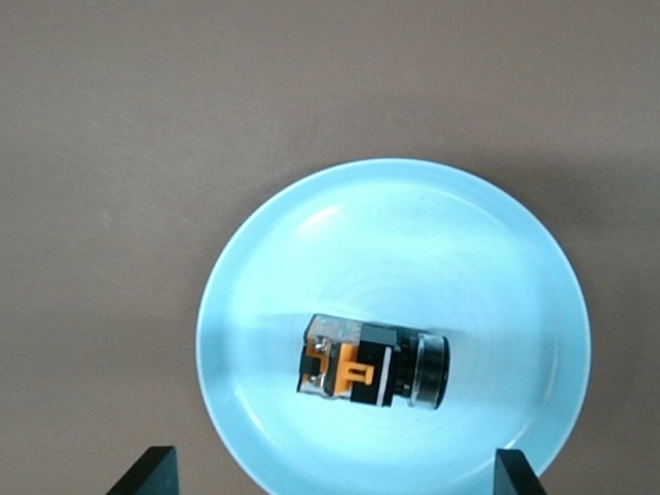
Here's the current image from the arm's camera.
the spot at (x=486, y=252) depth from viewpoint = 10 in
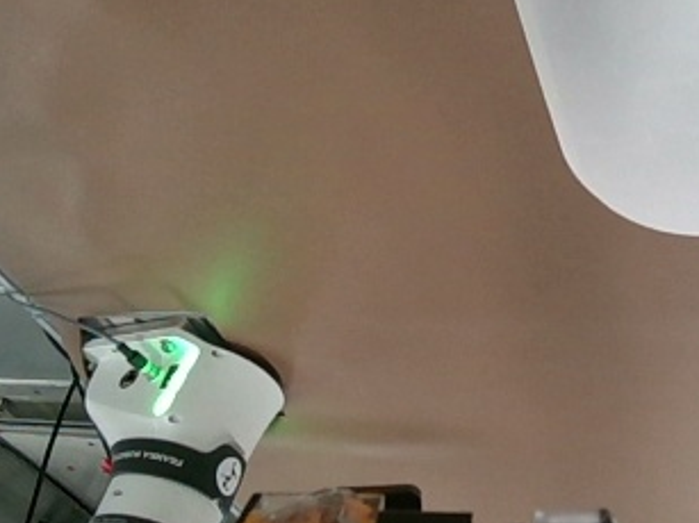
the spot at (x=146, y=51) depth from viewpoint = 24 in
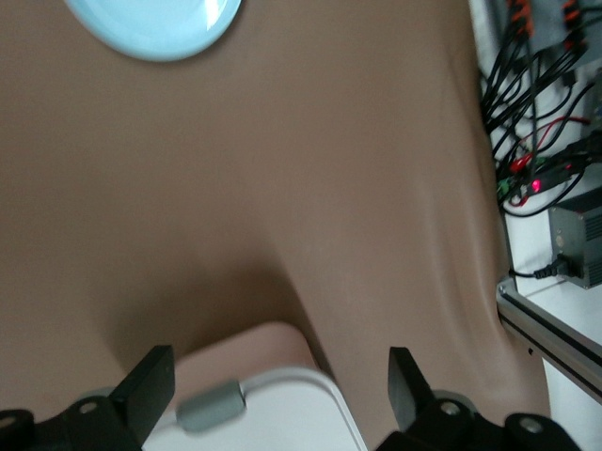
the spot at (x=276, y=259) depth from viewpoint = 19 in
